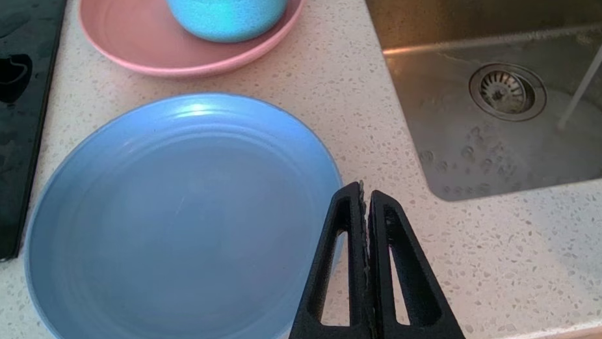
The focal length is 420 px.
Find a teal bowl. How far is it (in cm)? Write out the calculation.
Location: (228, 9)
Edges: (171, 10), (284, 10)
Size in pixels = 284 − 171 = 113 px
Physical size ≈ 9.5 cm
Depth = focal length × physical size ÷ size in pixels = 420 × 9.5 ÷ 113 = 35.3 cm
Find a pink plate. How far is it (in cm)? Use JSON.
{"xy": [132, 28], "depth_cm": 38.9}
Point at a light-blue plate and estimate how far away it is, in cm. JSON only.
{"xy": [179, 214], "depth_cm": 30.0}
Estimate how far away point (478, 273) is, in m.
0.283
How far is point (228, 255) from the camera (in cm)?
28.6
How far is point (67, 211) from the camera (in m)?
0.293
